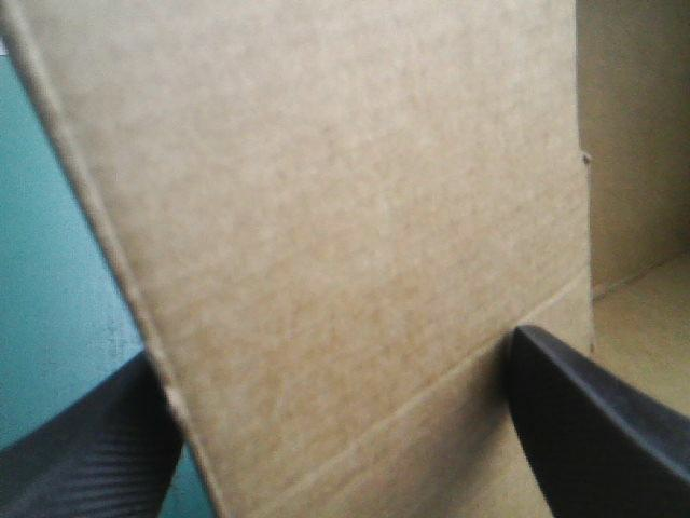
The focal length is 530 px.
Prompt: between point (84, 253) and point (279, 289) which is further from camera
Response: Point (84, 253) is deeper.

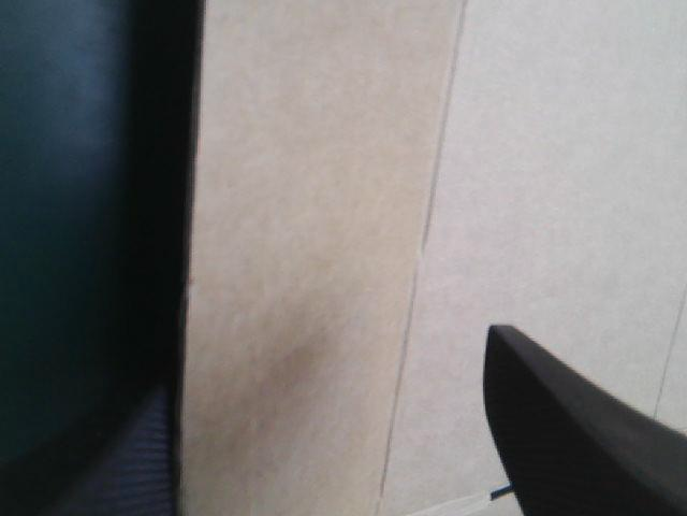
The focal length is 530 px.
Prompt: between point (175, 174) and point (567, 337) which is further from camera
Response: Point (567, 337) is deeper.

